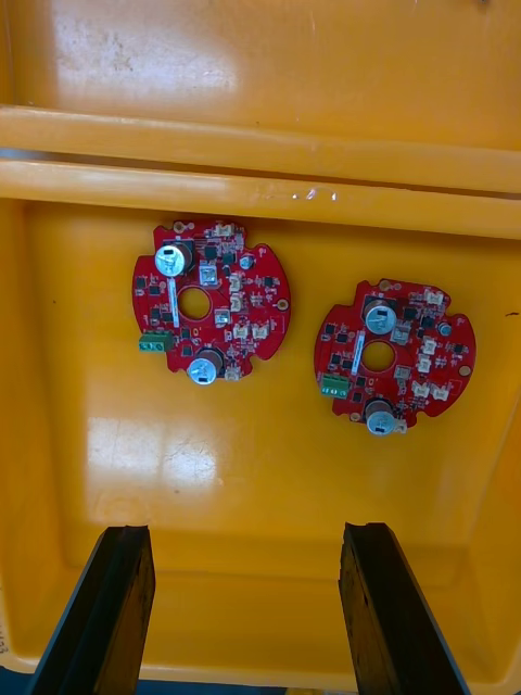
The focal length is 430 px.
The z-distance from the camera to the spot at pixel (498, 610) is 28.2 cm.
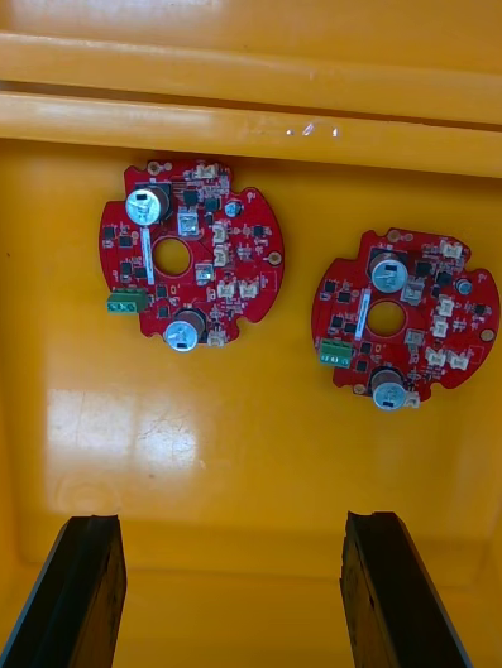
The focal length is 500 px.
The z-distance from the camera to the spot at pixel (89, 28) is 20.3 cm.
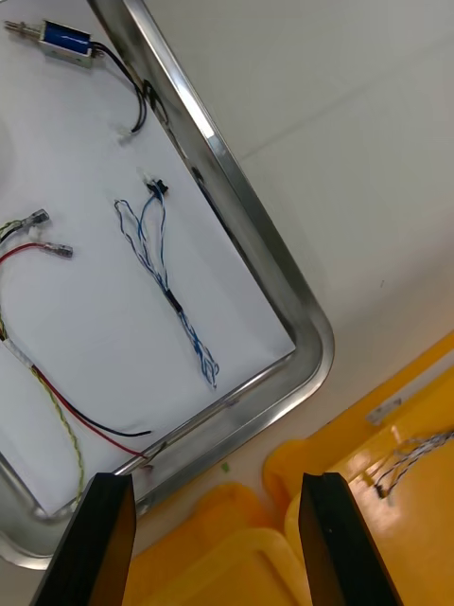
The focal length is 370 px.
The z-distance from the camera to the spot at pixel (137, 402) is 26.5 cm.
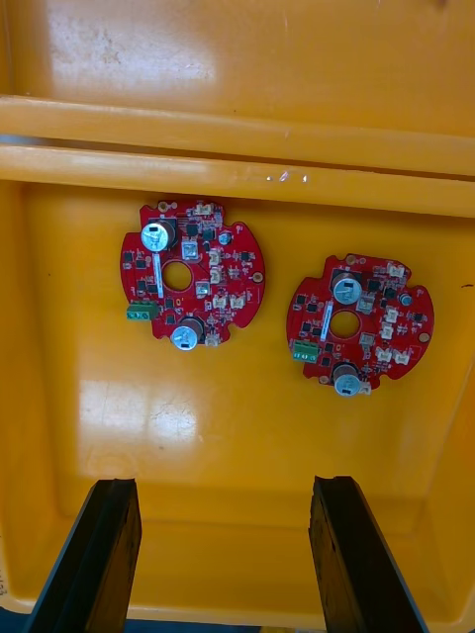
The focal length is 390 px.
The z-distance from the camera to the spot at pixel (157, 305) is 24.9 cm.
